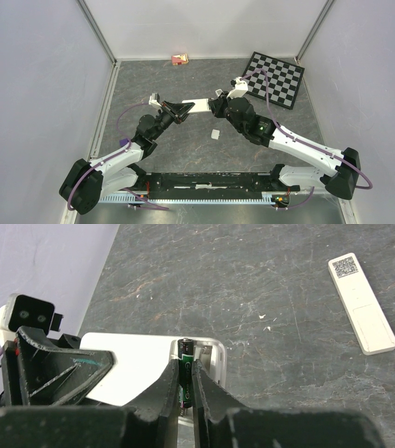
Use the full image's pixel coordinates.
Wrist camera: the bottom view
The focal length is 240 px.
The remote at 131,369 appears at a camera distance of 17 centimetres.
The spot at pixel 35,225 appears at a camera distance of 61 centimetres.
The QR code at 345,267 appears at a camera distance of 36 centimetres.
